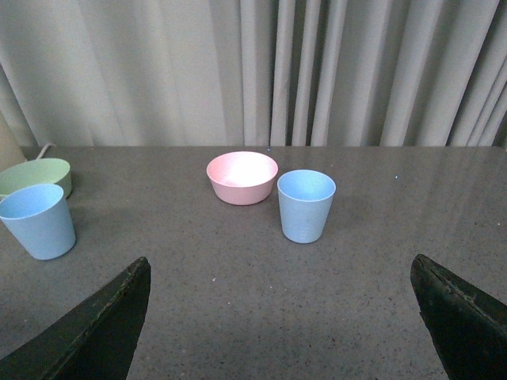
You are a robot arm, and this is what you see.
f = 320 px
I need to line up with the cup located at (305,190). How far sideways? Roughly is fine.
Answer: 7 centimetres right
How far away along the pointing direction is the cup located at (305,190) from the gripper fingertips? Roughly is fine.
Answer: approx. 32 centimetres
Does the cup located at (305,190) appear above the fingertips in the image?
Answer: yes
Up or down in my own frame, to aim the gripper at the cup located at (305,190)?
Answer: down
